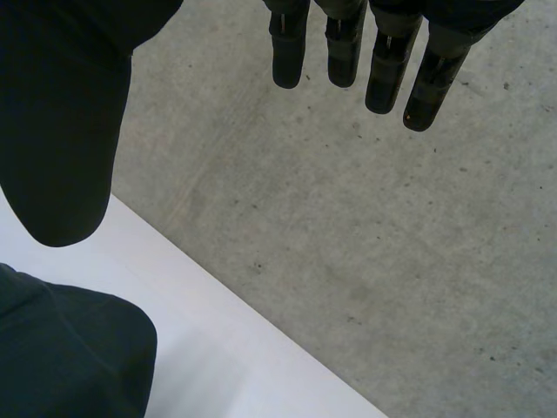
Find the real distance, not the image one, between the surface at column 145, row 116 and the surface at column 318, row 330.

approx. 55.9 centimeters

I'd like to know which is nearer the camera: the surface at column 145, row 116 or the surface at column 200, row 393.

the surface at column 200, row 393

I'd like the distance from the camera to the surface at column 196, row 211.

approx. 70.3 centimeters

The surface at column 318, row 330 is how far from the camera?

approx. 66.4 centimeters

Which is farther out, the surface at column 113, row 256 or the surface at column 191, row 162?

the surface at column 191, row 162

